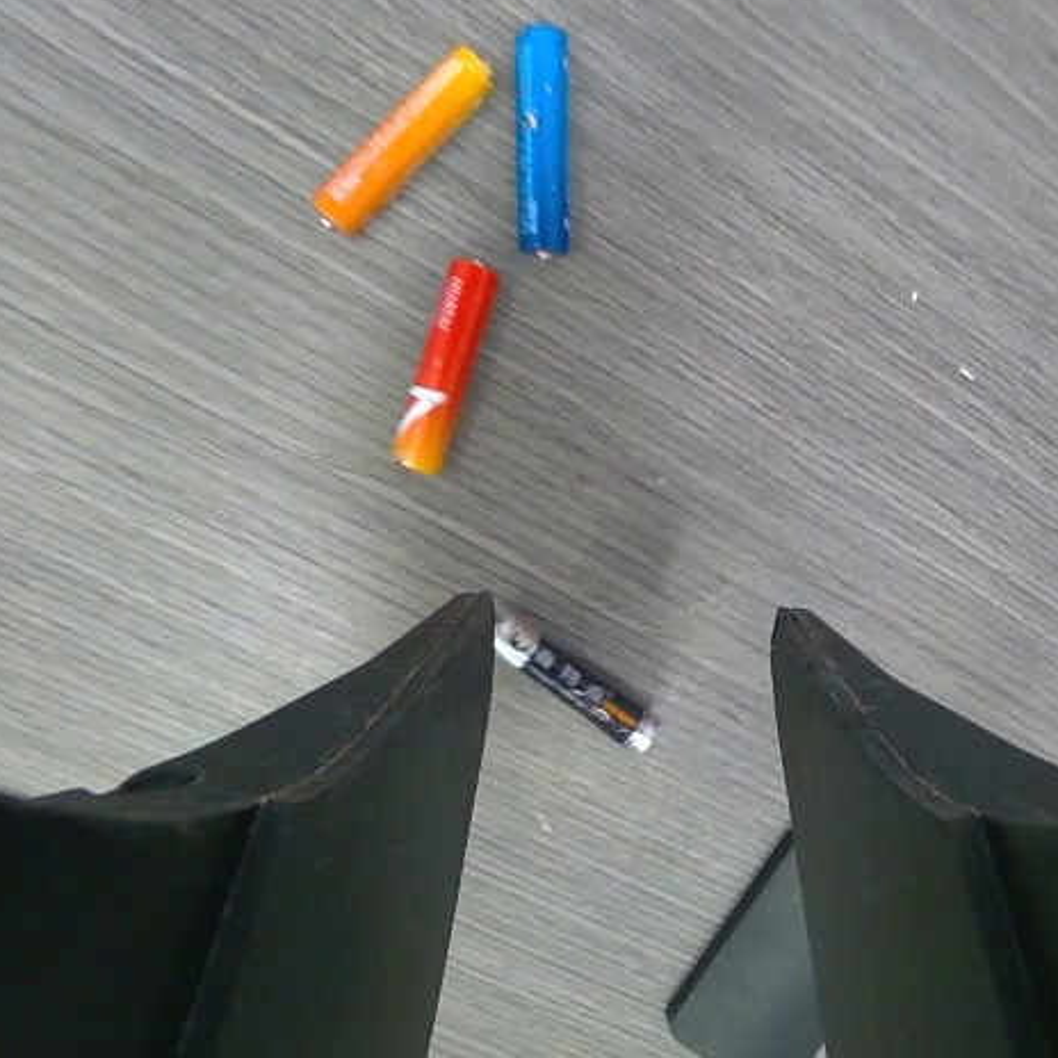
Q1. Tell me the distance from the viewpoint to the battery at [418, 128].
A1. Somewhere near 17 cm.

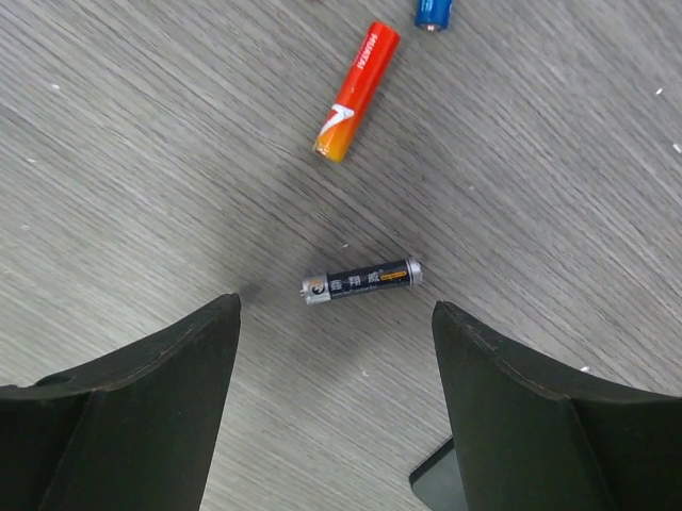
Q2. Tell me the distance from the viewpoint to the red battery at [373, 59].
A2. Somewhere near 12 cm.

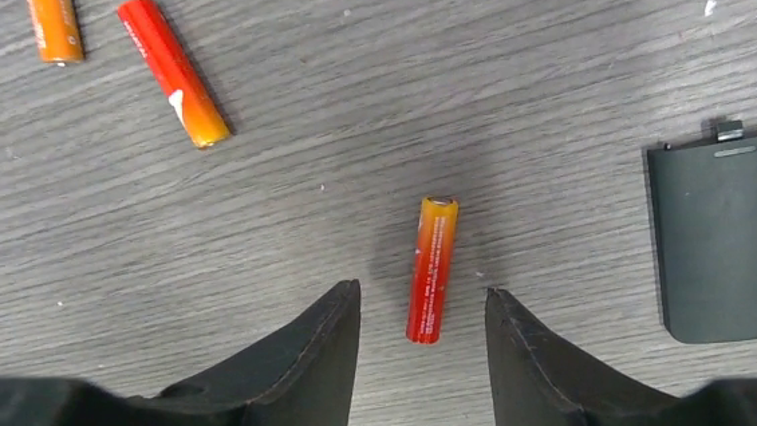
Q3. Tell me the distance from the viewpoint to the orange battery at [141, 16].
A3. Somewhere near 14 cm.

